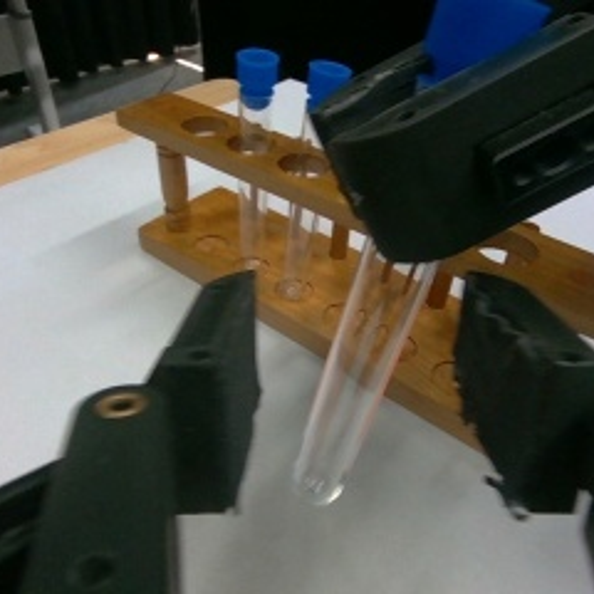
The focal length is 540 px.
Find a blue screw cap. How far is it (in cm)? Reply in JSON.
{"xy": [256, 60], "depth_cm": 21.2}
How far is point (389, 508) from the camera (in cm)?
20.5
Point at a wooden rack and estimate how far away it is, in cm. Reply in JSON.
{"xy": [587, 288], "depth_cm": 17.5}
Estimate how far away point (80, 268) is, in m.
0.304
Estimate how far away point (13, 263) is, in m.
0.304
